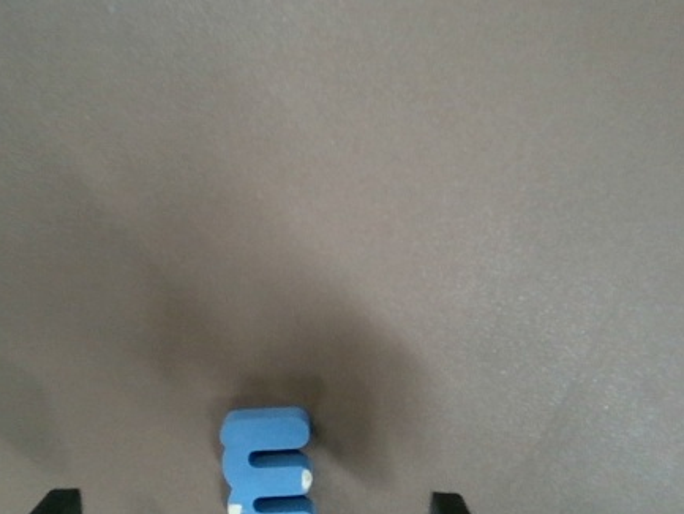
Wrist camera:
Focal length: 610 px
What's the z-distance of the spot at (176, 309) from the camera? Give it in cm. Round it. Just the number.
16
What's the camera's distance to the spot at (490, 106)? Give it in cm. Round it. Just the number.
16
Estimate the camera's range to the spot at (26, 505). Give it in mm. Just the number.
166
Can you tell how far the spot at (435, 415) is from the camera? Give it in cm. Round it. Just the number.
17
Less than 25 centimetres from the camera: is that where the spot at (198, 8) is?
Yes.
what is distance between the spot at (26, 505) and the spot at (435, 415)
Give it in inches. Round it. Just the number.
5
